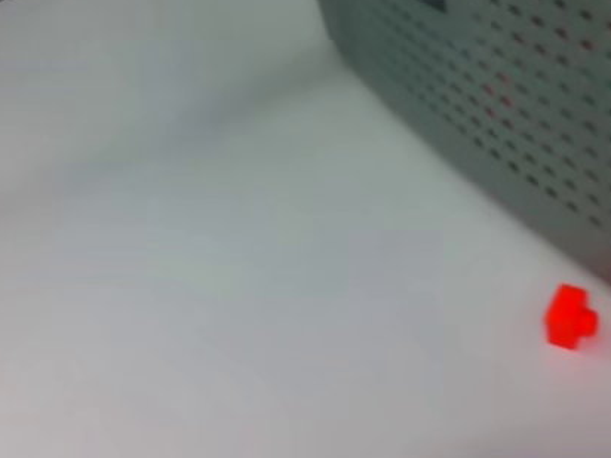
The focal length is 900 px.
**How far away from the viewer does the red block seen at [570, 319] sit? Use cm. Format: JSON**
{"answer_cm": 30.2}

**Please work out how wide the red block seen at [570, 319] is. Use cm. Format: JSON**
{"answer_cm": 1.8}

